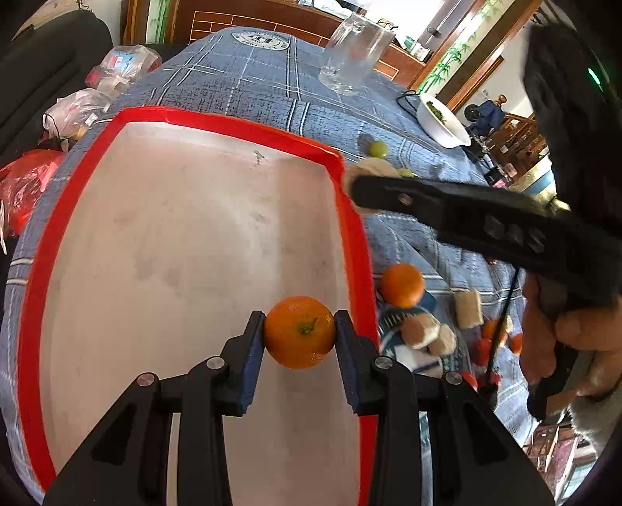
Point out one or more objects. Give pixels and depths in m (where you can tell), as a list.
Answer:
- red-rimmed tray (351,218)
- glass jug (355,58)
- white bowl (442,120): 0.377 m

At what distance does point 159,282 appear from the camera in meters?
0.12

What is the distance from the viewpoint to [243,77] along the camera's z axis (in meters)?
0.26

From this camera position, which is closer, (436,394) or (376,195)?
(436,394)

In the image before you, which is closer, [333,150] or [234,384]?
[234,384]

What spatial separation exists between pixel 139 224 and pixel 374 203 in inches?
5.72

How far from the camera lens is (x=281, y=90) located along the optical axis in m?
0.28

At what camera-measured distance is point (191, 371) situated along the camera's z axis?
0.07 metres

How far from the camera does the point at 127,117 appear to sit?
13.6 centimetres

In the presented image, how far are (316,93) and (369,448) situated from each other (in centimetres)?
41.6

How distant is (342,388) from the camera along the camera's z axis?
0.461ft

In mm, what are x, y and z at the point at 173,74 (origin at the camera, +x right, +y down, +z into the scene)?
(-162, -232, 210)

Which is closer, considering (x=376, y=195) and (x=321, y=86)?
(x=376, y=195)

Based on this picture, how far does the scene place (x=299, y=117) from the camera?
23.7cm

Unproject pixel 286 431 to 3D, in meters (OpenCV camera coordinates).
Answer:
(-0.007, 0.105, 0.114)

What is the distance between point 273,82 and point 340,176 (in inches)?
8.38

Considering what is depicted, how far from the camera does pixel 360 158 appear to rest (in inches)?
10.24

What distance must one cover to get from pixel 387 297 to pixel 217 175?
162mm
